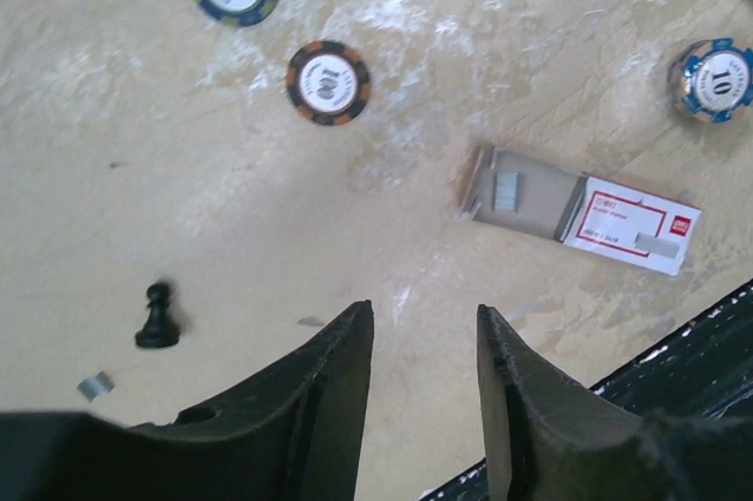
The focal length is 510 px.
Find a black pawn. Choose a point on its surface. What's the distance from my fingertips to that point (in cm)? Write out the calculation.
Where the fingertips would meet: pixel (424, 314), depth ≈ 14.8 cm
Black pawn: pixel (157, 335), depth ≈ 26.0 cm
Ahead = object depth − fingertip depth = 26.0 − 14.8 = 11.2 cm
Right of the fingertips ≈ -14.4 cm
Down from the fingertips ≈ 3.0 cm
Straight-line distance = √(ahead² + right² + down²) = √(11.2² + (-14.4)² + 3.0²) = 18.5 cm
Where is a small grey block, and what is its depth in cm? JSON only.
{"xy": [98, 384], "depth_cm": 27.9}
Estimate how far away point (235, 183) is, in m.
0.254
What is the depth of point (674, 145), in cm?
26.9
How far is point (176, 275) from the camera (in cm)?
26.6
